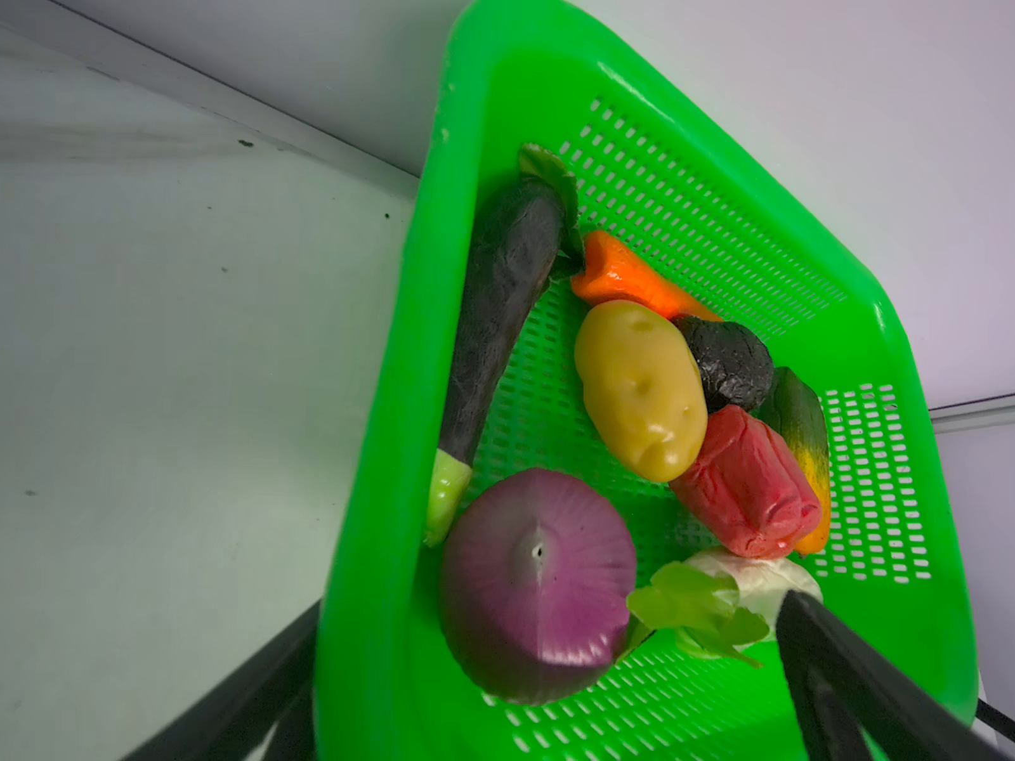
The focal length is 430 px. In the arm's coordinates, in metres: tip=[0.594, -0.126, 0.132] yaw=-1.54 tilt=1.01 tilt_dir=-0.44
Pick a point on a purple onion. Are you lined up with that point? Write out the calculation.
Purple onion: pixel (540, 579)
Spot straight below the gripper: (475, 607)
Gap right in the image ≈ 0.016 m
Gap up in the image ≈ 0.008 m
Image right, in the arm's axes = (cos(yaw), sin(yaw)) = (cos(-1.54), sin(-1.54)) = (0.031, -1.000)
Image up, in the arm's axes = (-sin(yaw), cos(yaw)) = (1.000, 0.031)
Move = gap right × image right + gap up × image up = 0.016 × (0.031, -1.000) + 0.008 × (1.000, 0.031) = (0.008, -0.016) m
New position = tip + move = (0.594, -0.126) + (0.008, -0.016) = (0.602, -0.142) m
Length of the move = √(0.008² + (-0.016)²) = 0.018 m
Lined up (within 0.02 m)? 0.018 < 0.02, so yes
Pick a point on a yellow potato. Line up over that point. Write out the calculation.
Yellow potato: pixel (639, 389)
Spot straight below the gripper: (475, 607)
Gap right in the image ≈ 0.086 m
Gap up in the image ≈ 0.087 m
Image right, in the arm's axes = (cos(yaw), sin(yaw)) = (cos(-1.54), sin(-1.54)) = (0.031, -1.000)
Image up, in the arm's axes = (-sin(yaw), cos(yaw)) = (1.000, 0.031)
Move = gap right × image right + gap up × image up = 0.086 × (0.031, -1.000) + 0.087 × (1.000, 0.031) = (0.090, -0.083) m
New position = tip + move = (0.594, -0.126) + (0.090, -0.083) = (0.684, -0.209) m
Length of the move = √(0.090² + (-0.083)²) = 0.122 m
Already lined up (within 0.02 m)? 0.122 ≥ 0.02, so no
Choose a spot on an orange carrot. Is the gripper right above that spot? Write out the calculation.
Orange carrot: pixel (620, 273)
Spot straight below the gripper: (475, 607)
Gap right in the image ≈ 0.079 m
Gap up in the image ≈ 0.151 m
Image right, in the arm's axes = (cos(yaw), sin(yaw)) = (cos(-1.54), sin(-1.54)) = (0.031, -1.000)
Image up, in the arm's axes = (-sin(yaw), cos(yaw)) = (1.000, 0.031)
Move = gap right × image right + gap up × image up = 0.079 × (0.031, -1.000) + 0.151 × (1.000, 0.031) = (0.153, -0.074) m
New position = tip + move = (0.594, -0.126) + (0.153, -0.074) = (0.747, -0.200) m
Length of the move = √(0.153² + (-0.074)²) = 0.170 m
Lined up (within 0.02 m)? 0.170 ≥ 0.02, so no
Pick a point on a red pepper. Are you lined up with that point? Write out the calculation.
Red pepper: pixel (745, 487)
Spot straight below the gripper: (475, 607)
Gap right in the image ≈ 0.157 m
Gap up in the image ≈ 0.047 m
Image right, in the arm's axes = (cos(yaw), sin(yaw)) = (cos(-1.54), sin(-1.54)) = (0.031, -1.000)
Image up, in the arm's axes = (-sin(yaw), cos(yaw)) = (1.000, 0.031)
Move = gap right × image right + gap up × image up = 0.157 × (0.031, -1.000) + 0.047 × (1.000, 0.031) = (0.052, -0.156) m
New position = tip + move = (0.594, -0.126) + (0.052, -0.156) = (0.646, -0.282) m
Length of the move = √(0.052² + (-0.156)²) = 0.164 m
Lined up (within 0.02 m)? 0.164 ≥ 0.02, so no
